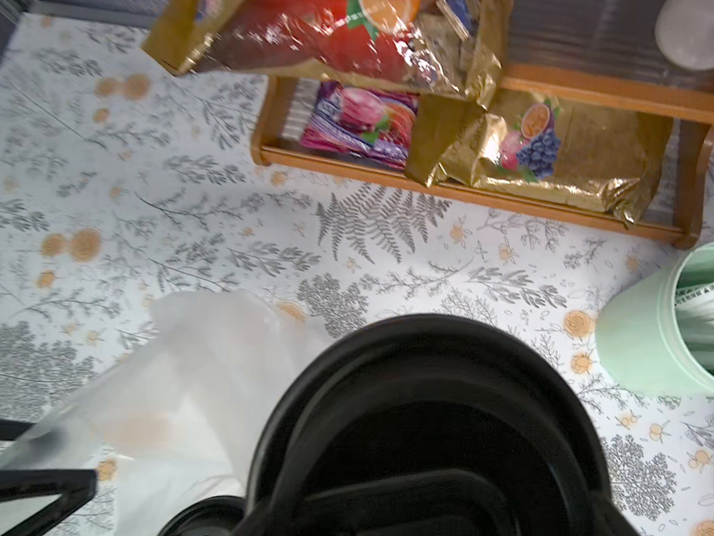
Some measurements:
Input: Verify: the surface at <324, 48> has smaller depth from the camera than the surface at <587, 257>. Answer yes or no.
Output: Yes.
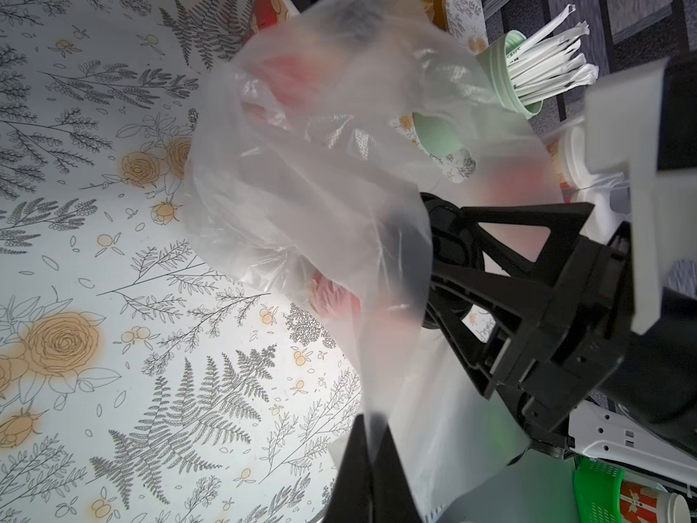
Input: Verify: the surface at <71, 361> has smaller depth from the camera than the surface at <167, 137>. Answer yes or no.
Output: Yes.
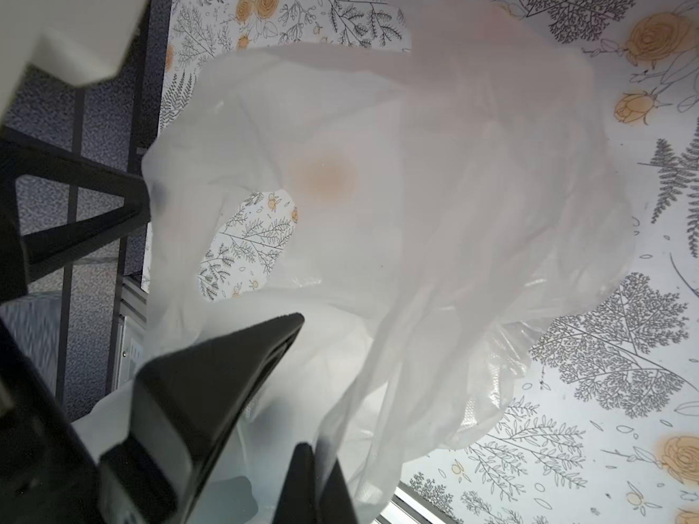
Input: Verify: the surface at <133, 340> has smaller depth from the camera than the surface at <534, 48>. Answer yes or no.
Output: No.
